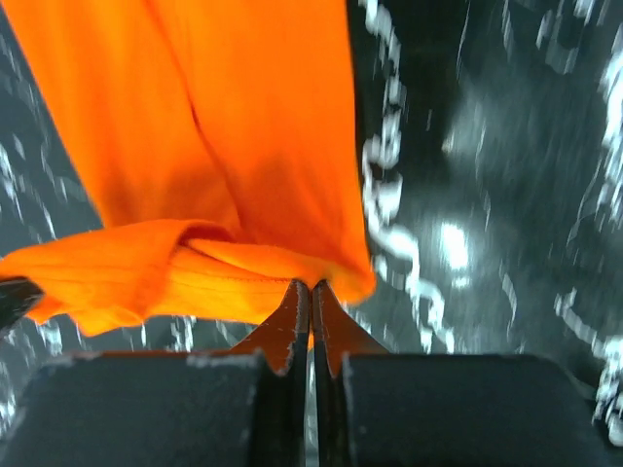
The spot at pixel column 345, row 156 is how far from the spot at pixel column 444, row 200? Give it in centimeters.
6.1 centimetres

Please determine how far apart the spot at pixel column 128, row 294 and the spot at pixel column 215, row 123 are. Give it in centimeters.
10.7 centimetres

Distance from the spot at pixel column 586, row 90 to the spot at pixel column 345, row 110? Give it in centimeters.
11.5 centimetres

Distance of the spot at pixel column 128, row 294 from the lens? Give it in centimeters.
19.2 centimetres

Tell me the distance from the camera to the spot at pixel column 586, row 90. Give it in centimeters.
17.8 centimetres

